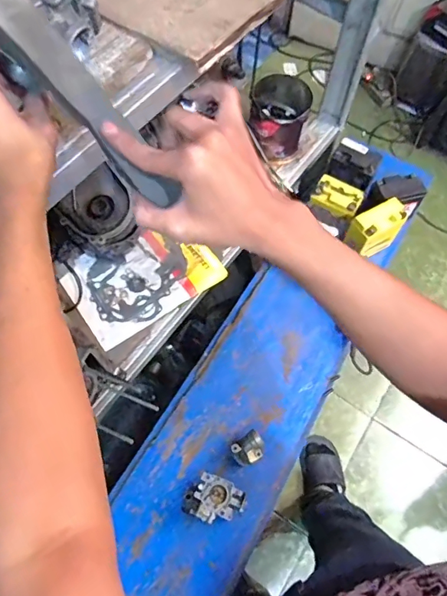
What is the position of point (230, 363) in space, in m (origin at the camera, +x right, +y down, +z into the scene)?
(0.014, 0.138, 0.954)

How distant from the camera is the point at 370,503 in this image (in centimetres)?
131.4

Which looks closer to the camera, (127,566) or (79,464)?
(79,464)

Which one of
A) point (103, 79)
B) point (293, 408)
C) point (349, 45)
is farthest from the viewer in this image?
point (349, 45)

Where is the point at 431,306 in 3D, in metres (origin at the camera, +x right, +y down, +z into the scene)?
(0.169, 0.007, 0.371)

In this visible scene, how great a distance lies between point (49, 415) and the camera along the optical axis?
0.302 metres

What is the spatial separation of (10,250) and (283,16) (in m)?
2.031

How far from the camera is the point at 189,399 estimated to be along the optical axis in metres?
0.926

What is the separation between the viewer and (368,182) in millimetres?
1085

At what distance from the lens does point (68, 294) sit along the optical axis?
99.8 cm

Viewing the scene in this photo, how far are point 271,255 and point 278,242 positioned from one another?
0.040ft

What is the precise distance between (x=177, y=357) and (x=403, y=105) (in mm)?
1454

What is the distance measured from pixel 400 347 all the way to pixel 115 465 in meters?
1.048

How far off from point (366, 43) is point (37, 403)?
1.128 metres

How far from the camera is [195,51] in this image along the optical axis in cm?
48.0

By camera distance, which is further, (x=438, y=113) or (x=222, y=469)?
(x=438, y=113)

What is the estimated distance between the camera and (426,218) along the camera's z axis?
168.7cm

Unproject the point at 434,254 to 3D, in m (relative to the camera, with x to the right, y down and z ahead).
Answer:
(0.765, -0.157, 1.649)

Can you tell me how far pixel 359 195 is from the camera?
1.065m

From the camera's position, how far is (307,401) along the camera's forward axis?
3.114 ft

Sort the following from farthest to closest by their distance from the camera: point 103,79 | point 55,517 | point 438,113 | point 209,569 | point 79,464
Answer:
point 438,113 → point 209,569 → point 103,79 → point 79,464 → point 55,517

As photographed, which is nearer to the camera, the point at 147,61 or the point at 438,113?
the point at 147,61

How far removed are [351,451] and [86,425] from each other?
1186mm
